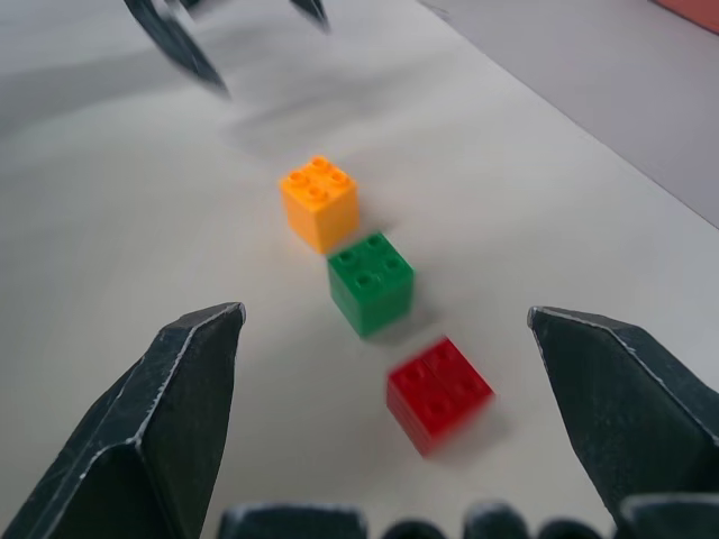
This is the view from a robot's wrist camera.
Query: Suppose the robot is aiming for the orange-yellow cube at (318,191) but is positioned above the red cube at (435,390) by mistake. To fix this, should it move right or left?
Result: left
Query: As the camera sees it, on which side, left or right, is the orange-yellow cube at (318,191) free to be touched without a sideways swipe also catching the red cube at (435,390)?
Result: left
